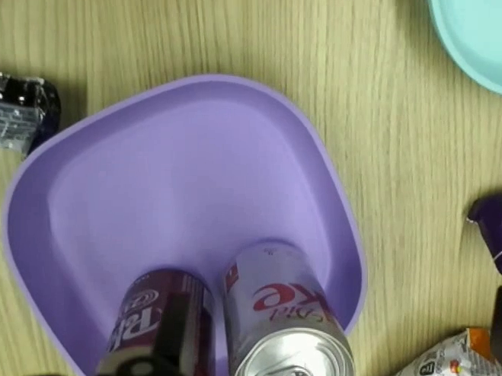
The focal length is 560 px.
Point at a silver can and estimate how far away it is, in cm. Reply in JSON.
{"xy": [289, 355], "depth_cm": 24.1}
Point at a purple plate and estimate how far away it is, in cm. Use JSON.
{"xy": [188, 173], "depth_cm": 31.9}
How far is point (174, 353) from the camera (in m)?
0.12
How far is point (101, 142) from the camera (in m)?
0.31
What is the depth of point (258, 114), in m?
0.30
